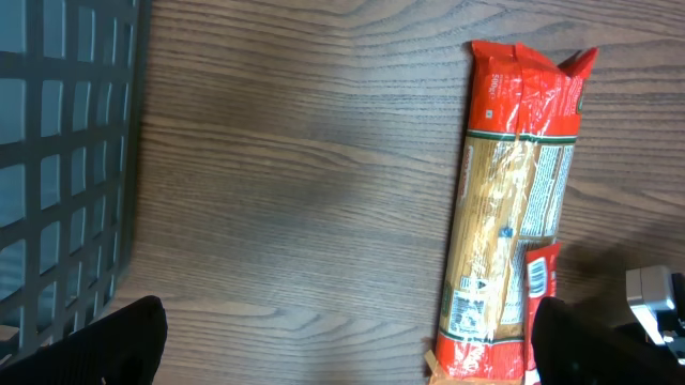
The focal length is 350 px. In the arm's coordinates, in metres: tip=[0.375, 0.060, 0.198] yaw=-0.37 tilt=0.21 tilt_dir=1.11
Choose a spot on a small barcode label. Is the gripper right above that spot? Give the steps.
Small barcode label: at (536, 266)
Going straight down, the gripper lands at: (338, 174)
Gap right in the image ~ 0.165 m
Gap up in the image ~ -0.070 m
Image right, in the arm's axes = (cos(yaw), sin(yaw)) = (cos(-0.37), sin(-0.37)) = (0.932, -0.362)
Image up, in the arm's axes = (-sin(yaw), cos(yaw)) = (0.362, 0.932)
Move = gap right * image right + gap up * image up = 0.165 * (0.932, -0.362) + (-0.070) * (0.362, 0.932) = (0.128, -0.125) m
New position = tip + move = (0.375, 0.060) + (0.128, -0.125) = (0.503, -0.065) m
Distance to move = sqrt(0.128**2 + (-0.125)**2) = 0.179 m
Lined up (within 0.02 m)? 0.179 >= 0.02, so no
